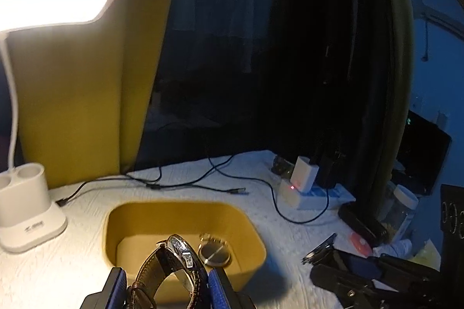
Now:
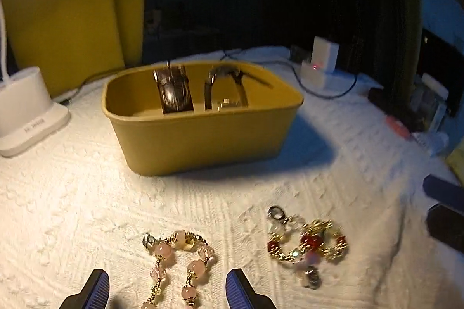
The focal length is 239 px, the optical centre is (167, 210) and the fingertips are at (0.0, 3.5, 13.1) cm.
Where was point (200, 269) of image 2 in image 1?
out of view
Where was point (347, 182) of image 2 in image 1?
out of view
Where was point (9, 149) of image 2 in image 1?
[11, 247]
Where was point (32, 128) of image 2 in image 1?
[32, 229]
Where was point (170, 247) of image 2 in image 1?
out of view
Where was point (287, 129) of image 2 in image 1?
[250, 277]
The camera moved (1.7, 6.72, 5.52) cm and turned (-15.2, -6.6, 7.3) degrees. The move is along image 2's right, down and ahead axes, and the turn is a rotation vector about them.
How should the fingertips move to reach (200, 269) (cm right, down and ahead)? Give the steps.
Same point in image 1: out of view, so can't triangulate
Estimated depth ≈ 12.8 cm
Right of the camera = (x − centre x) × depth / focal length = (200 − 167) × 12.8 / 239 = 1.8 cm
Down from the camera = (y − centre y) × depth / focal length = (269 − 210) × 12.8 / 239 = 3.2 cm
Offset = (right, down, depth) − fingertips = (1.8, 3.2, 12.8) − (0.0, 3.5, 13.1) = (1.8, -0.3, -0.3) cm
Between the fingers? yes
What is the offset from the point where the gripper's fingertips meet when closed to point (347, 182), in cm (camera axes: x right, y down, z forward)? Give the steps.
Same point in image 1: out of view, so can't triangulate
Estimated depth ≈ 17.0 cm
Right of the camera ≈ 16.2 cm
Down from the camera ≈ -2.5 cm
Offset = (right, down, depth) − fingertips = (16.2, -2.5, 17.0) − (0.0, 3.5, 13.1) = (16.2, -6.0, 3.9) cm
Between the fingers? no
